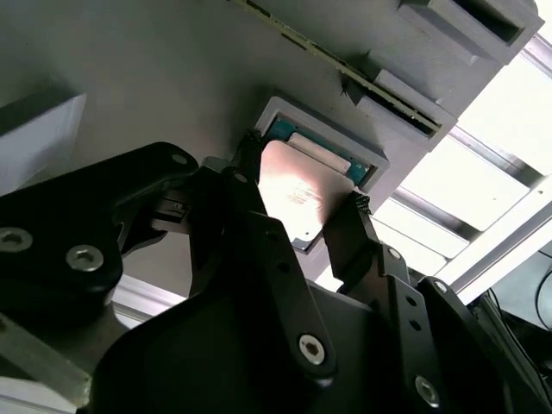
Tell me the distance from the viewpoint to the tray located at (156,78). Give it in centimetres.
13.8 centimetres
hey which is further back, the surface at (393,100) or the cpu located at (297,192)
The cpu located at (297,192)
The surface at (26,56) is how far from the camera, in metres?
0.134 metres
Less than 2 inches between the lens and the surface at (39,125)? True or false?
False
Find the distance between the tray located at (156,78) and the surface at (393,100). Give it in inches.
3.6 inches
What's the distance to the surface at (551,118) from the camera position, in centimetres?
15.1 centimetres
